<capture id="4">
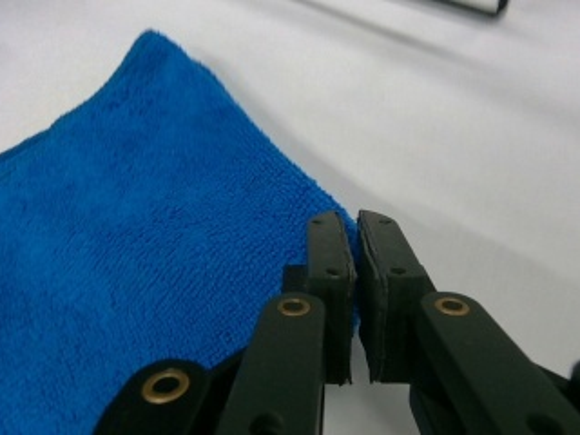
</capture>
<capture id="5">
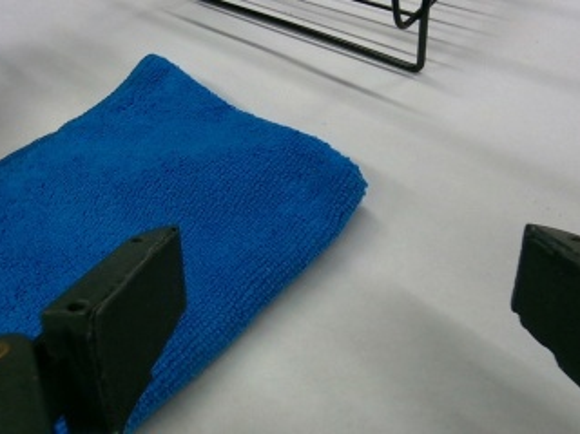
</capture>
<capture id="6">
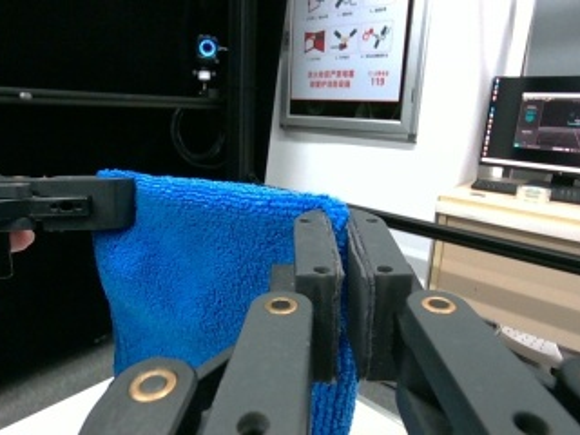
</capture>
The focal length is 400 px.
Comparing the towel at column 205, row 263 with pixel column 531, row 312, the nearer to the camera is the towel at column 205, row 263.
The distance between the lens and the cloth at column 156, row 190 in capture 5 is 18.1 centimetres.
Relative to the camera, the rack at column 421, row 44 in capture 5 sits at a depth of 19.6 centimetres.
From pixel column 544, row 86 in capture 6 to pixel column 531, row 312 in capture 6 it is 84.0 centimetres.
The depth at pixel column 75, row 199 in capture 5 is 19.0 centimetres.
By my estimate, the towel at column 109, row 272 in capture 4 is 13.4 centimetres from the camera.
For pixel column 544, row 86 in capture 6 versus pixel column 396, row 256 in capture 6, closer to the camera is pixel column 396, row 256 in capture 6.
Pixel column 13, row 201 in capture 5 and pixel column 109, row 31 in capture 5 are 17.4 centimetres apart.
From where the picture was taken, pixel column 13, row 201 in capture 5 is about 19.5 centimetres away.
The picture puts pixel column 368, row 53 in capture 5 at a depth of 22.4 centimetres.
